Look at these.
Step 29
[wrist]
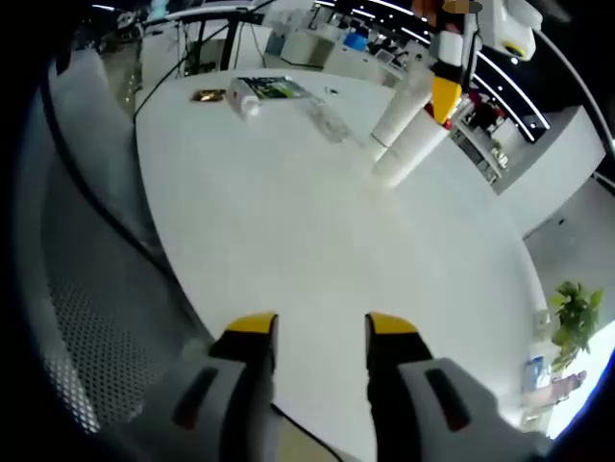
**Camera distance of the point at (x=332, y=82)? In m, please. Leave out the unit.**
0.524

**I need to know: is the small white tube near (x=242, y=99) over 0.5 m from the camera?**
nope

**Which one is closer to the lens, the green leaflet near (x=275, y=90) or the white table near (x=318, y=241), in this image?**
white table

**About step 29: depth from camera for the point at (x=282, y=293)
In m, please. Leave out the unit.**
0.161

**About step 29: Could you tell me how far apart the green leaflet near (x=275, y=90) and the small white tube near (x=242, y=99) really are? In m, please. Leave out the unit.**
0.125

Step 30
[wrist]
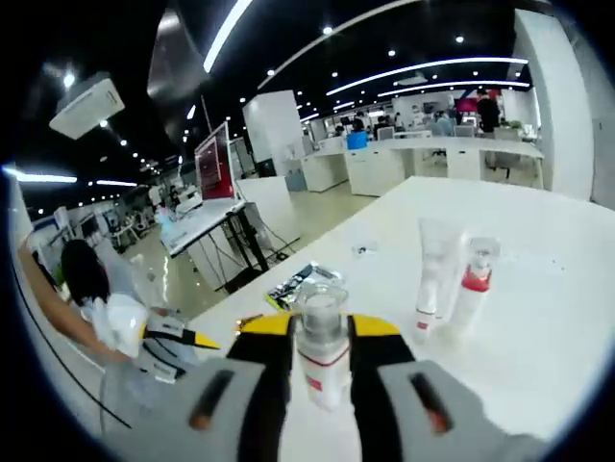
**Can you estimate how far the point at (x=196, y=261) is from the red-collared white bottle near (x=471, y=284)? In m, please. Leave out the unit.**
2.048

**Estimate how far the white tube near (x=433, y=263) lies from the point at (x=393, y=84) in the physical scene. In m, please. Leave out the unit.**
6.198

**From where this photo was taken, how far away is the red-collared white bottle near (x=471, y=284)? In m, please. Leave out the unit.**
0.171

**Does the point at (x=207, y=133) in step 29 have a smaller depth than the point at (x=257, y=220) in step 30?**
yep

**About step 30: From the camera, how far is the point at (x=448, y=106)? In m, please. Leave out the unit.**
3.770

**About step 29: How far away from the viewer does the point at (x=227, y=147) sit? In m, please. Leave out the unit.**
0.223

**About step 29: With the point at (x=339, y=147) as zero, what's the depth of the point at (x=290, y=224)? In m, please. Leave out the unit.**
-0.108

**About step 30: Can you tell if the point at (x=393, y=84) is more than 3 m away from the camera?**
yep

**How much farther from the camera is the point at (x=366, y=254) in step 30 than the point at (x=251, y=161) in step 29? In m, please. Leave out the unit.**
0.270

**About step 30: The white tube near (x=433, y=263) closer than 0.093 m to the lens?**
nope

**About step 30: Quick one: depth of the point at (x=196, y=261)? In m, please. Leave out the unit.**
1.672

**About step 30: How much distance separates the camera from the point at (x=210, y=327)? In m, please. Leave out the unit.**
0.368

